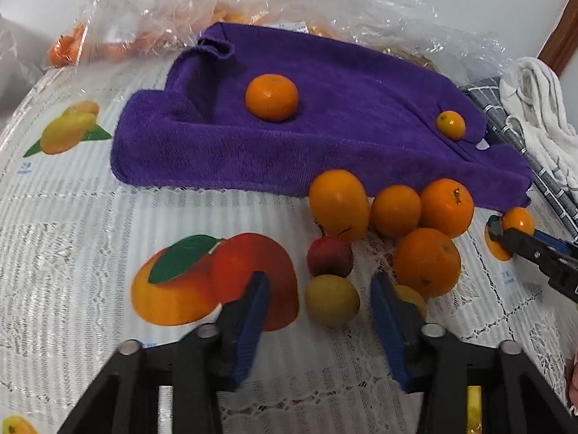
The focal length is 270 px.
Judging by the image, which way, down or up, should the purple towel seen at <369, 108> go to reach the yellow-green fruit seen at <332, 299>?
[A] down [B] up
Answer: [A] down
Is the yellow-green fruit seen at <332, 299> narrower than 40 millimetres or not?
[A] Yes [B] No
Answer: [A] Yes
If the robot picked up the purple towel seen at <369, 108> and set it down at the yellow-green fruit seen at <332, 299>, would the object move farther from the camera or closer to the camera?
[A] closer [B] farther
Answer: [A] closer
